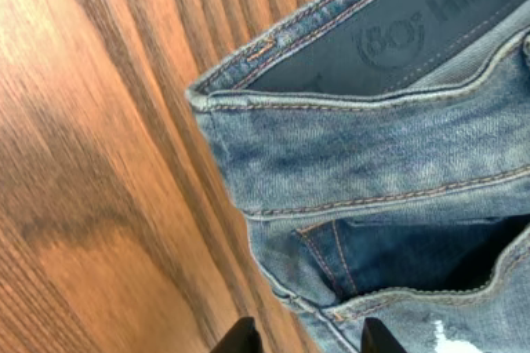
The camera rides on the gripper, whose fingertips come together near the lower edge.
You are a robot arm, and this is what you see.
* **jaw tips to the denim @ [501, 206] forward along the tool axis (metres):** 0.073
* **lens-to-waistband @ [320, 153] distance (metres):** 0.153
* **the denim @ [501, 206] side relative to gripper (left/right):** right
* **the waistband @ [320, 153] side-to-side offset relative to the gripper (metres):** 0.003 to the right
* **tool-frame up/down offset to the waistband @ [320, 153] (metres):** 0.014 up
